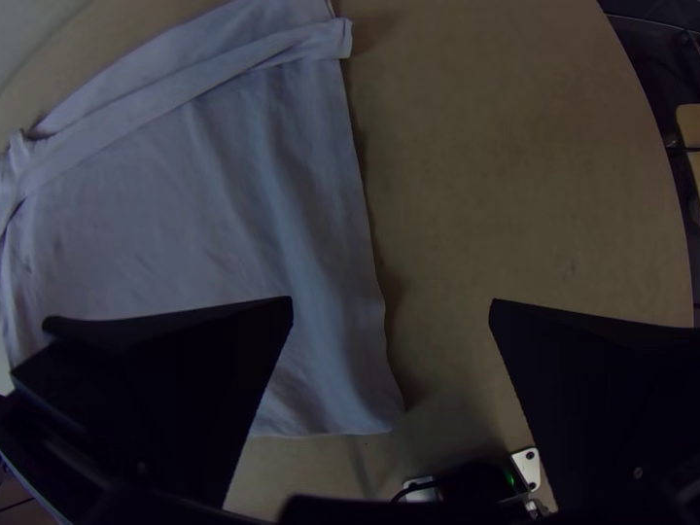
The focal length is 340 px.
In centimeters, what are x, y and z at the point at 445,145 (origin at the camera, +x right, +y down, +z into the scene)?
(6.8, -8.4, 22.4)

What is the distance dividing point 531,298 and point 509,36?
222mm

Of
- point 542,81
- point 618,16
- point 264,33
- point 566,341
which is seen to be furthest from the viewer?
point 618,16

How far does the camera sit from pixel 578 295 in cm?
21.4

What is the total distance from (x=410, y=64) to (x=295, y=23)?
11.2 cm

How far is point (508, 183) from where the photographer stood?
0.22m

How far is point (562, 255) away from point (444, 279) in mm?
95

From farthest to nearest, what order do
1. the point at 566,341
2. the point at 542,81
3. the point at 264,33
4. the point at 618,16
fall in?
the point at 618,16, the point at 264,33, the point at 542,81, the point at 566,341

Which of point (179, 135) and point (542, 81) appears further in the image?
point (179, 135)

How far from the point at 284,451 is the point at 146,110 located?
32.3 centimetres

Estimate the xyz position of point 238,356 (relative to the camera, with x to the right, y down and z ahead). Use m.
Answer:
(-0.029, 0.024, 0.080)

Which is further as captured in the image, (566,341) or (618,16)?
(618,16)

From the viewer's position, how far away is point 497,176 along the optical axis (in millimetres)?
220

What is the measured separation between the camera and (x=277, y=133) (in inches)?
9.36

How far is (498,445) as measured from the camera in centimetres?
22.4

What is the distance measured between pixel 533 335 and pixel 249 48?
0.28m

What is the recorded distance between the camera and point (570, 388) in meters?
0.06

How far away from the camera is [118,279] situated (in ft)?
0.85

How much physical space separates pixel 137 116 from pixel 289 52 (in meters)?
0.16

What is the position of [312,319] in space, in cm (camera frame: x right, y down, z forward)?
(-2.6, 3.9, 22.8)

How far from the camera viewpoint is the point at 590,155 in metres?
0.21

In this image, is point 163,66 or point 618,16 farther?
point 618,16

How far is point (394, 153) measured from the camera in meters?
0.23
